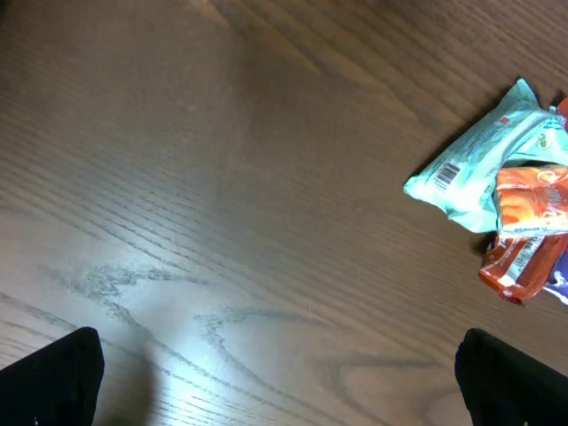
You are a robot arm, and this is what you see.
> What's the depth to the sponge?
sponge not visible
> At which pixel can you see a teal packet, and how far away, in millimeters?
(x=489, y=160), 277 millimetres
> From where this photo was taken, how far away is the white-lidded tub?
not in the image
